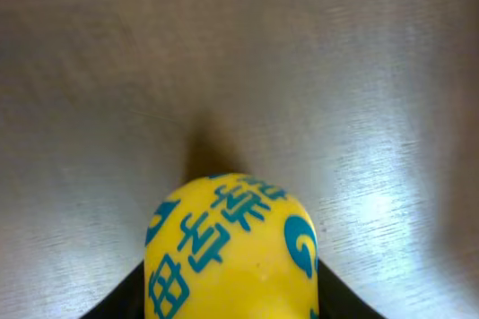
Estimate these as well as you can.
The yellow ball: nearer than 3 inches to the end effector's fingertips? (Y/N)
Y
